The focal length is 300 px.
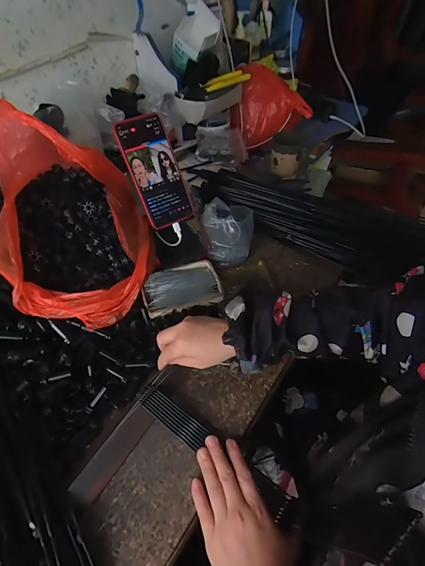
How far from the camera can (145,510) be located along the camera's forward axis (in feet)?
1.137

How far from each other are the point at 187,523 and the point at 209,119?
0.825m

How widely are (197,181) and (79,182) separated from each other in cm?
30.8

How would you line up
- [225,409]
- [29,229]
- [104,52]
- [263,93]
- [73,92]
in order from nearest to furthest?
1. [225,409]
2. [29,229]
3. [73,92]
4. [104,52]
5. [263,93]

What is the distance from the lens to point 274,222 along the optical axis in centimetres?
59.8

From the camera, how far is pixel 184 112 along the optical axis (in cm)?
72.5

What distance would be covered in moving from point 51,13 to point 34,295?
1.807ft

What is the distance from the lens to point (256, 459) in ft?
3.308

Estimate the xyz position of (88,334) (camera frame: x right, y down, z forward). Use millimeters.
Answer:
(-185, 77, 450)

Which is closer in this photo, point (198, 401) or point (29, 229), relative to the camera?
point (198, 401)

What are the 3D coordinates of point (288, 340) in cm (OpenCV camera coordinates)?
(8.8, 6.7, 34.9)

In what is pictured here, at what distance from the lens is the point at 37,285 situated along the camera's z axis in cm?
43.7

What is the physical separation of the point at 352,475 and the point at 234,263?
1.208 ft

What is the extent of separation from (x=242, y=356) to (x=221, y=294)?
16.6 cm

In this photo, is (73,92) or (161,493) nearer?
(161,493)

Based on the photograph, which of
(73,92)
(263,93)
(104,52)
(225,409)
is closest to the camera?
(225,409)

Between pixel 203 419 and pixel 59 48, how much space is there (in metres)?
0.741

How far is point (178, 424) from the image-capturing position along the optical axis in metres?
0.387

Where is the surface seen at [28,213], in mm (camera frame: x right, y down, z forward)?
(-286, -108, 468)

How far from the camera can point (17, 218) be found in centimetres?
44.8

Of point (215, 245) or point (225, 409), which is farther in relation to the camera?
point (215, 245)

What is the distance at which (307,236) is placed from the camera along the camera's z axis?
57.7 centimetres

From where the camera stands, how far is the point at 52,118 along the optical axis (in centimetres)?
52.2
